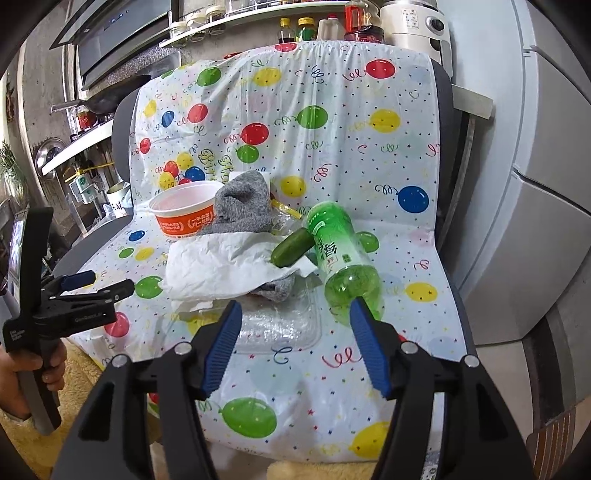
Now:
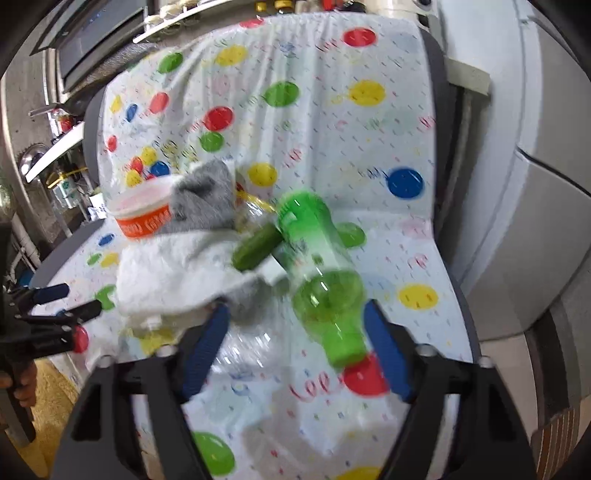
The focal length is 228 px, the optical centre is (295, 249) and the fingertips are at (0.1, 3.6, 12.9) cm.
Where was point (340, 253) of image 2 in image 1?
[363, 254]
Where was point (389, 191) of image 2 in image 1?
[399, 206]
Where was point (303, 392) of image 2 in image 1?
[333, 362]
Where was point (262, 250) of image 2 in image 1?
[298, 250]
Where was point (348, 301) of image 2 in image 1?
[369, 290]
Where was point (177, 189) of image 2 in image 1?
[222, 195]
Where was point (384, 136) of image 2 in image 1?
[398, 159]
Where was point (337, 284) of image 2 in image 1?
[360, 279]
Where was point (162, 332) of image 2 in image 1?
[210, 315]
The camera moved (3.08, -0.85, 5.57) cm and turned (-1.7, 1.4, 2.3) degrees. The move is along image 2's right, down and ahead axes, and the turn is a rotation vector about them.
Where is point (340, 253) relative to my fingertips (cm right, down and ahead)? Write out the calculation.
In image 1: (363, 254)
Lens distortion: too large to triangulate
Estimated depth ≈ 19.8 cm
Right of the camera = (x - centre x) * depth / focal length = (340 - 295) * 19.8 / 228 = 3.9 cm
Down from the camera = (y - centre y) * depth / focal length = (253 - 249) * 19.8 / 228 = 0.3 cm
From the fingertips = (right, down, depth) - fingertips = (3.9, 0.3, 19.8) - (0.1, 3.6, 12.9) = (3.8, -3.3, 6.9) cm
Between the fingers? no
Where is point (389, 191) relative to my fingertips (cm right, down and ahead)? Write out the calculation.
In image 1: (399, 206)
Lens distortion: small
With the camera's turn undone = (399, 206) rotated by (1.7, -1.4, -2.3) degrees = (391, 195)
Parallax in y = 195 - 191 = 4 px, too small to triangulate
Estimated depth ≈ 28.8 cm
Right of the camera ≈ 12.9 cm
Down from the camera ≈ -8.0 cm
From the fingertips = (right, down, depth) - fingertips = (12.9, -8.0, 28.8) - (0.1, 3.6, 12.9) = (12.8, -11.6, 15.9) cm
Between the fingers? no
